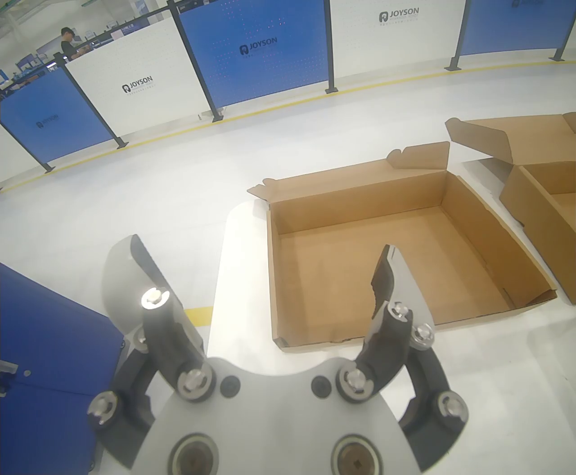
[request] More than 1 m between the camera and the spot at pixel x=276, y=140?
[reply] yes
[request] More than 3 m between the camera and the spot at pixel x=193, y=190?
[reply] no
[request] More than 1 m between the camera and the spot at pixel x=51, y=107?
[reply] yes
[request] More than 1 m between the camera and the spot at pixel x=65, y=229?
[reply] yes
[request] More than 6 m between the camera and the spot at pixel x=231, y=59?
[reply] no
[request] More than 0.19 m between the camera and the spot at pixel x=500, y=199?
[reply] yes
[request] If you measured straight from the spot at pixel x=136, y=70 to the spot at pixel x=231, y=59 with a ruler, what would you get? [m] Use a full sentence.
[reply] The spot at pixel x=136, y=70 and the spot at pixel x=231, y=59 sit about 1.18 m from each other.
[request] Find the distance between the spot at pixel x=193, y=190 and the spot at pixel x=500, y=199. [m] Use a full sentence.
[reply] The estimated distance from the spot at pixel x=500, y=199 to the spot at pixel x=193, y=190 is 2.03 m.
